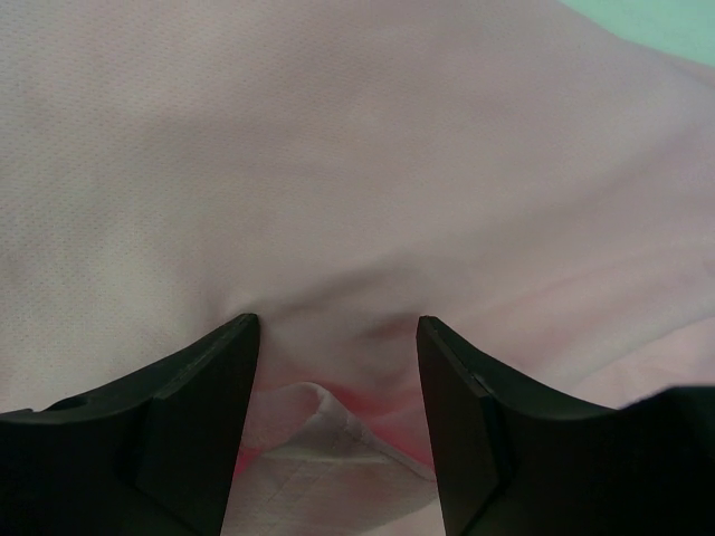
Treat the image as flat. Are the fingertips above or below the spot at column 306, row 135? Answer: Below.
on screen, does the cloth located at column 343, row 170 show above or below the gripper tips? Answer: Above.
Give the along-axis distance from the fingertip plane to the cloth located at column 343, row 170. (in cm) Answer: 3.9 cm.
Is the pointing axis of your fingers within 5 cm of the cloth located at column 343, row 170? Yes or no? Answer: Yes.
